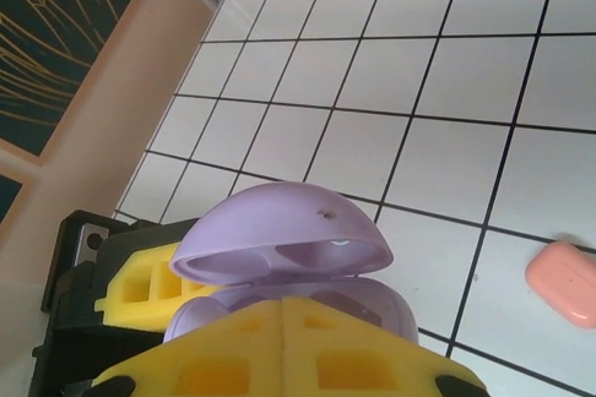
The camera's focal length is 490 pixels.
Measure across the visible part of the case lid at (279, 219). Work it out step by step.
Real size ≈ 2.4 cm
Edge pixels: (278, 182), (282, 282)
Size in pixels = sqrt((282 - 278)^2 + (282 - 182)^2) = 100 px
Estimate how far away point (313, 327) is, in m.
0.08
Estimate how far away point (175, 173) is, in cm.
67.8
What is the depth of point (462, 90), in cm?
48.6
